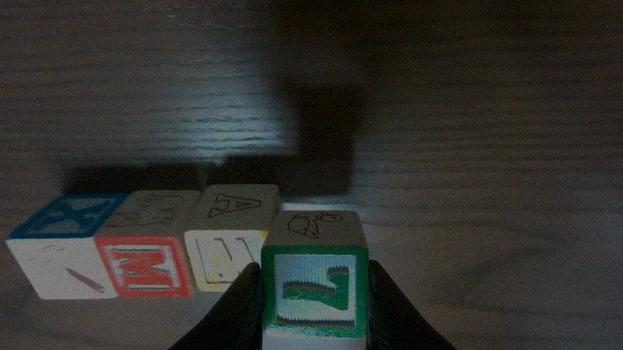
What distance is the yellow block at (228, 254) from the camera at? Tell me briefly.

The camera is 11.2 centimetres from the yellow block at (228, 254).

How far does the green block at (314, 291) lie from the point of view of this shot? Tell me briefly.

Depth: 8.7 centimetres.

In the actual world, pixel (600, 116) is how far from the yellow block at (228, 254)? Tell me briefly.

Around 14.7 centimetres.

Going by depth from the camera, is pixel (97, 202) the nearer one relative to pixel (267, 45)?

no

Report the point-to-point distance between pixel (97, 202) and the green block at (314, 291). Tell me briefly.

Close to 9.8 centimetres.

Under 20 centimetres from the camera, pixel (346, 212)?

yes

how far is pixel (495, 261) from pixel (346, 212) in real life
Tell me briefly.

I get 9.6 centimetres.

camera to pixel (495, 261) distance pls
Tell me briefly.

Looks like 15.3 centimetres.

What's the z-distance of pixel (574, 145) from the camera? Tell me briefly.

Pixel (574, 145) sits about 12.4 centimetres away.

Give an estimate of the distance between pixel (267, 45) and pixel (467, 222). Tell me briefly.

11.3 centimetres or so.

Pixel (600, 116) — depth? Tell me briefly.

Maybe 11.8 centimetres.

